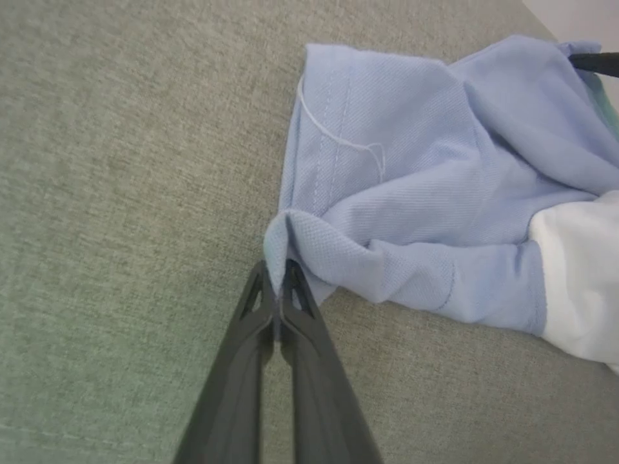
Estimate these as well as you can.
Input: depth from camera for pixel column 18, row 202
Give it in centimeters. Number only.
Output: 8.7
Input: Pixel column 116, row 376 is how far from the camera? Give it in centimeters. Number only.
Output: 9.8
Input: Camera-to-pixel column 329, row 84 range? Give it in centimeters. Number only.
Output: 11.8
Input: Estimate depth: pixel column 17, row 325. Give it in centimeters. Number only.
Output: 8.6
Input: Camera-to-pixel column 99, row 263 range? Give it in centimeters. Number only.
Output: 9.7
